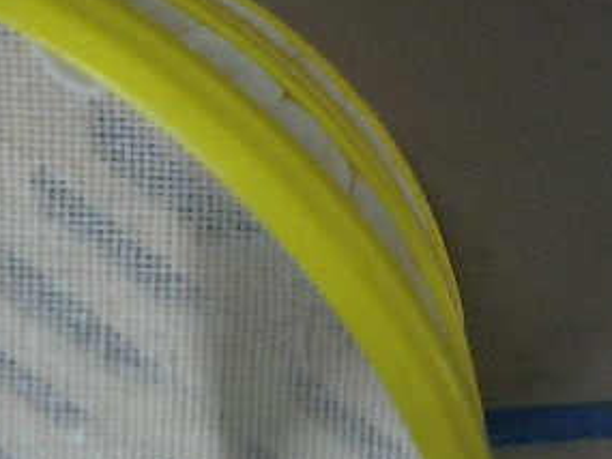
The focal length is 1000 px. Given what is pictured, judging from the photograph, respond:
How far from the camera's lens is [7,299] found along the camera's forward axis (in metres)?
0.160

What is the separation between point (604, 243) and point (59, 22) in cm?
16.6

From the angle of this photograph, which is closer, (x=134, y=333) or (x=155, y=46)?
(x=155, y=46)

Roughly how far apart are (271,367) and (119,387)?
0.025 meters

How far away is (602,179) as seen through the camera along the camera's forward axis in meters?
0.235

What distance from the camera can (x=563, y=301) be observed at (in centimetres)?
24.4

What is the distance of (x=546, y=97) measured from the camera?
23.1 cm

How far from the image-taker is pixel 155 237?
0.155 meters

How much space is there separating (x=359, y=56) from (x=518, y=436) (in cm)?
10.3

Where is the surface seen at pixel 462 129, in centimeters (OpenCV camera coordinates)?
(3.7, -2.4, 23.5)

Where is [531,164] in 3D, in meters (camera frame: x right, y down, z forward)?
(0.054, -0.016, 0.236)

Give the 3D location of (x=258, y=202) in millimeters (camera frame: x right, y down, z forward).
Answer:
(-5, -3, 113)

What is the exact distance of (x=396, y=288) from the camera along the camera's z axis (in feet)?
0.390

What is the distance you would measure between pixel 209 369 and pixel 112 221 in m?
0.028

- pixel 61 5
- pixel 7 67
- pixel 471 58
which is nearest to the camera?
pixel 61 5

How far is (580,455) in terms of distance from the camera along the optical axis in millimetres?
253

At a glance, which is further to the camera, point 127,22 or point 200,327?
point 200,327

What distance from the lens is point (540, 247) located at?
0.241m

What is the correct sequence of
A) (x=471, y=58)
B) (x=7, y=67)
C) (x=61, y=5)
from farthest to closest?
1. (x=471, y=58)
2. (x=7, y=67)
3. (x=61, y=5)

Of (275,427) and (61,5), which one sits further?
(275,427)

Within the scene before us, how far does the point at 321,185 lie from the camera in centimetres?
11.7

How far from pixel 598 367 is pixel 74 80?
15.6 centimetres

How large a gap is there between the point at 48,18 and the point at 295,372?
7.2 cm
